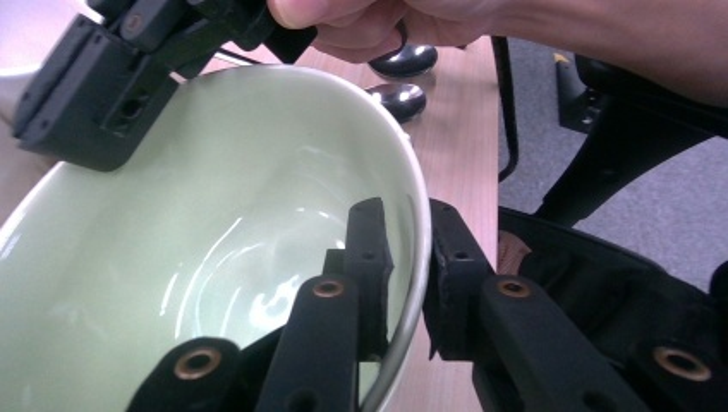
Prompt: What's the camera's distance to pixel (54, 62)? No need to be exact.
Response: roughly 11 cm

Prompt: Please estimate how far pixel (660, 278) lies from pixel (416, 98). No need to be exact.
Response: roughly 27 cm

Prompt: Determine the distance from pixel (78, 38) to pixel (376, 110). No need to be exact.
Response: roughly 9 cm

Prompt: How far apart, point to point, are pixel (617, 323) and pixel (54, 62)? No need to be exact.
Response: roughly 37 cm

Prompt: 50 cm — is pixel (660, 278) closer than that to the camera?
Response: yep

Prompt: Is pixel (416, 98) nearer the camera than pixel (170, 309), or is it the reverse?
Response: pixel (170, 309)

